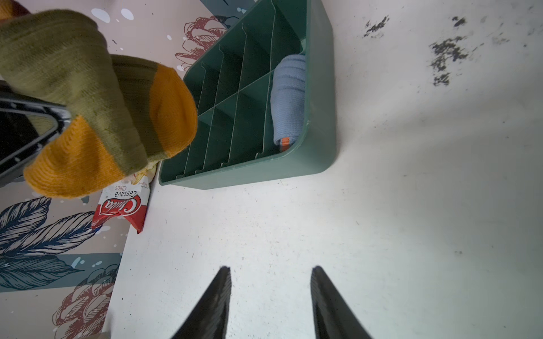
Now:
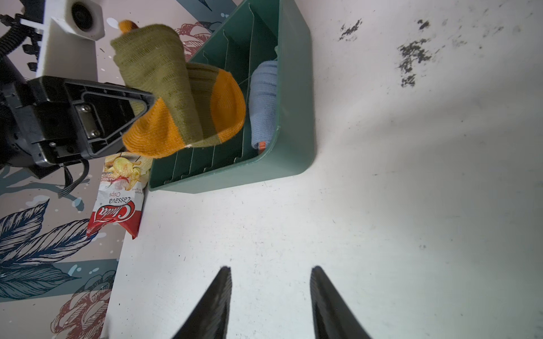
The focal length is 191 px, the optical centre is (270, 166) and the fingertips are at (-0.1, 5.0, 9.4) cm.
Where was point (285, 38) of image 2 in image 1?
[313, 33]
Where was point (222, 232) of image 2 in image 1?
[234, 230]
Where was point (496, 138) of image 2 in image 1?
out of view
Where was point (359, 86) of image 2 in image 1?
[386, 84]
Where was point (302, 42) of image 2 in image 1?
[326, 38]
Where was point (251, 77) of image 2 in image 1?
[274, 71]
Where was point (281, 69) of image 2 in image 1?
[310, 64]
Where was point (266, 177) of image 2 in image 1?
[285, 174]
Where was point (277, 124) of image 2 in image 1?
[306, 119]
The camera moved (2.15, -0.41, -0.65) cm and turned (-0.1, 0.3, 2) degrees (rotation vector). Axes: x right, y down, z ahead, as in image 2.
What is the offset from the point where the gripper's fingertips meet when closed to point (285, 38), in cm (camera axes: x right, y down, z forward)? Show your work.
Same point in image 1: (313, 33)
Lens distortion: small
Corrected for the turn = (313, 33) rotated by (0.1, -0.3, -2) degrees = (307, 31)
Shift in x = 307 - 285 = 22 px
Pixels from centre = 307 - 270 = 37 px
Depth = (focal length * move right - pixels from centre * move ahead) / shift = (191 * 2.15 - 37 * (-0.65)) / 22 = (410.65 - (-24.05)) / 22 = 434.7 / 22 = 19.8 cm
Right of the camera ≈ 1.6 cm
Down from the camera ≈ -12.5 cm
Offset = (right, down, depth) - fingertips = (1.6, -12.5, 19.8) - (-0.1, 5.0, 9.4) = (1.7, -17.5, 10.4) cm
If I closed now, would that point be between the fingertips? no
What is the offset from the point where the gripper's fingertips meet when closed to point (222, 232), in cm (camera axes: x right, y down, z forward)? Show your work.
Same point in image 1: (234, 230)
Lens distortion: small
Corrected for the turn = (234, 230) rotated by (0.1, -0.3, -2) degrees = (235, 231)
Shift in x = 235 - 222 = 13 px
Pixels from centre = 235 - 270 = -35 px
Depth = (focal length * move right - pixels from centre * move ahead) / shift = (191 * 2.15 - (-35) * (-0.65)) / 13 = (410.65 - 22.75) / 13 = 387.9 / 13 = 29.8 cm
Right of the camera ≈ -7.5 cm
Down from the camera ≈ 9.7 cm
Offset = (right, down, depth) - fingertips = (-7.5, 9.7, 29.8) - (-0.1, 5.0, 9.4) = (-7.4, 4.7, 20.4) cm
If I closed now, would that point be between the fingertips? no
